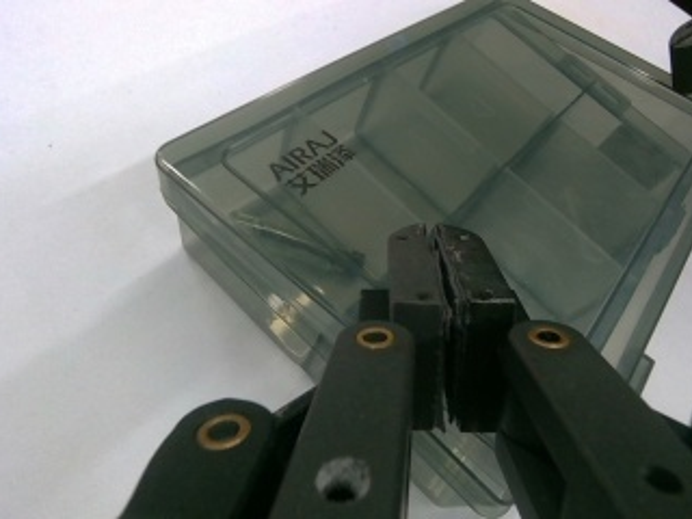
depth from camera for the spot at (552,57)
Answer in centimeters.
About 23.2 centimeters from the camera.
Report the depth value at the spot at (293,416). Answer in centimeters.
The camera is 6.8 centimeters from the spot at (293,416).
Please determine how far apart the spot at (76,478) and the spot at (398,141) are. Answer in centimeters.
Somewhere around 16.2 centimeters.
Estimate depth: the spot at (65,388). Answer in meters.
The depth is 0.144 meters.
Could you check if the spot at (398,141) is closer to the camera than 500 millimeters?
Yes.
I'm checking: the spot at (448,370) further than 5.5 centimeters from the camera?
Yes.
